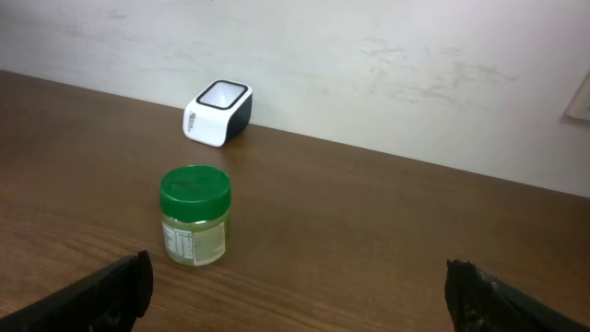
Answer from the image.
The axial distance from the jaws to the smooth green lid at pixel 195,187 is 6.7 in.
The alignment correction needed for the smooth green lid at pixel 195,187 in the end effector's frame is 3.6 in left and 2.5 in down.
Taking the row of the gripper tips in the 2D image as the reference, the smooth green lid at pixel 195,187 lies above it.
